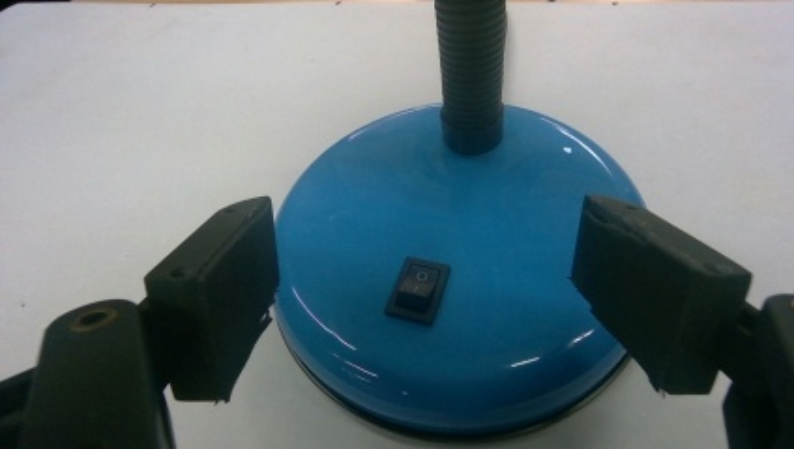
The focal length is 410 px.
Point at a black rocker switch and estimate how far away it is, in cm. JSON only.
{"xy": [418, 292], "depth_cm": 12.3}
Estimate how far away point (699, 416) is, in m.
0.12
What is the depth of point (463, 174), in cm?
15.4
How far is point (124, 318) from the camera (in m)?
0.06
